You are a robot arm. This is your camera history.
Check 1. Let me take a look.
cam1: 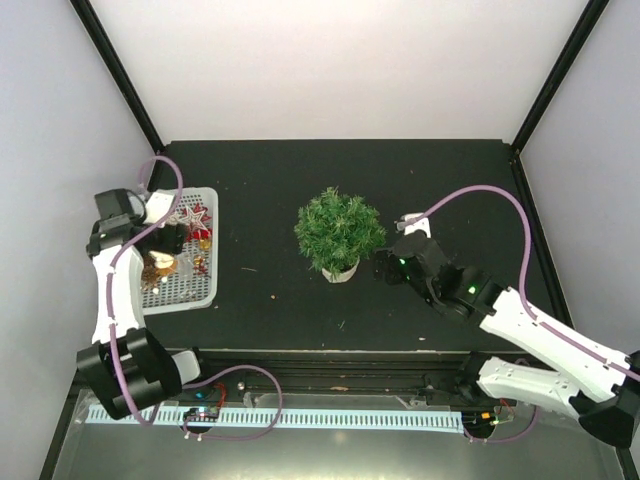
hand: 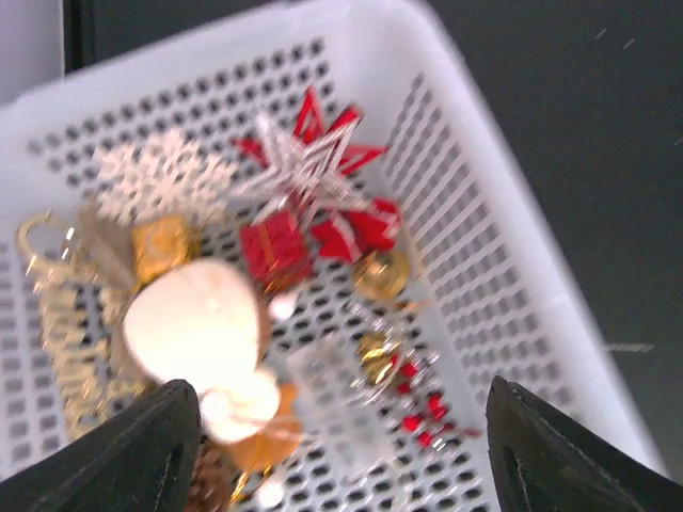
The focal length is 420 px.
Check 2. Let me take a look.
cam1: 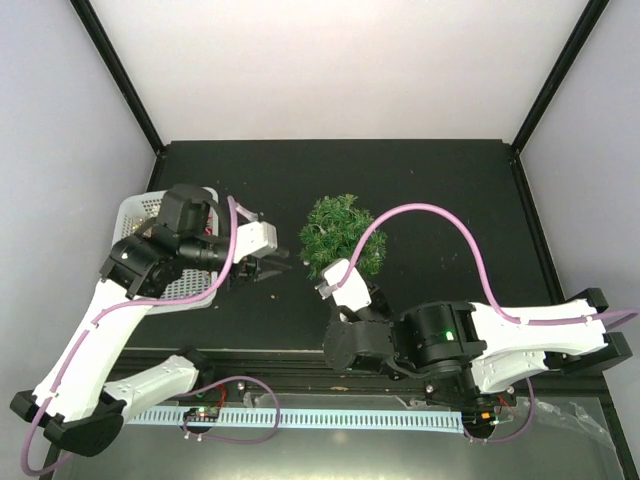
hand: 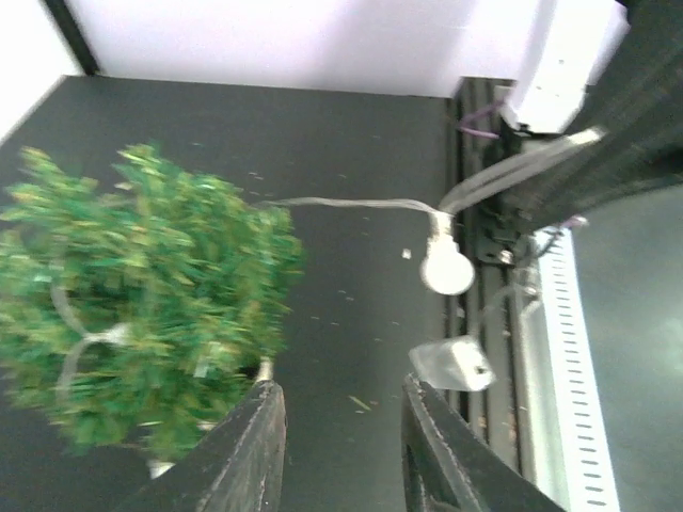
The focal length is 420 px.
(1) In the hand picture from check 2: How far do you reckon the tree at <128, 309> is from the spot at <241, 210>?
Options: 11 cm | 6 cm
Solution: 11 cm
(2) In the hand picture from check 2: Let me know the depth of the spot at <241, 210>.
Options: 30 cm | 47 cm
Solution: 30 cm
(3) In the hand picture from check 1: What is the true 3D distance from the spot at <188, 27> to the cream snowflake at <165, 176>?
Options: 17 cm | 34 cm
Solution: 17 cm
